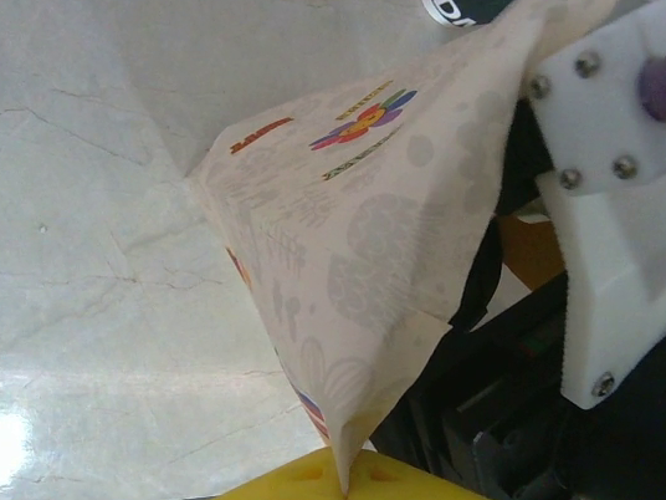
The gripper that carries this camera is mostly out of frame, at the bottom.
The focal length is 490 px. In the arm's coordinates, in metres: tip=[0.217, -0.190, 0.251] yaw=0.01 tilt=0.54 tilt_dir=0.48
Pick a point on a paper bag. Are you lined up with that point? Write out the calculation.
Paper bag: at (333, 233)
Spot straight below the gripper: (161, 276)
Offset right in the image ≈ 0.003 m
Offset up in the image ≈ 0.045 m
Image right, in the arm's axes = (cos(yaw), sin(yaw)) = (cos(0.01), sin(0.01)) = (1.000, 0.010)
Image up, in the arm's axes = (-sin(yaw), cos(yaw)) = (-0.010, 1.000)
Move = offset right * image right + offset up * image up = 0.003 * (1.000, 0.010) + 0.045 * (-0.010, 1.000) = (0.003, 0.045) m
Goal = tip + move = (0.217, -0.190) + (0.003, 0.045) = (0.220, -0.145) m
Distance to move = sqrt(0.003^2 + 0.045^2) = 0.045 m
Lined up (within 0.02 m)? 0.045 >= 0.02, so no
